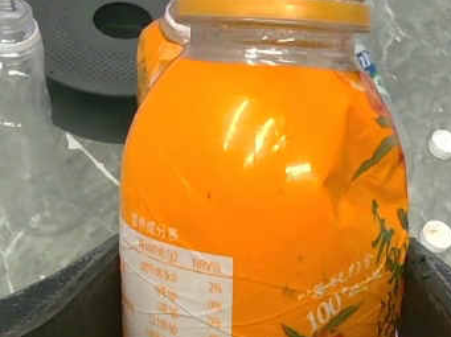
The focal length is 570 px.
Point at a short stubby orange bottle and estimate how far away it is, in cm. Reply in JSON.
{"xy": [263, 255], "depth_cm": 9.7}
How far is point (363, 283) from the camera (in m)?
0.106
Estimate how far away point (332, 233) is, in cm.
10.0
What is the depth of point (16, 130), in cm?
35.3
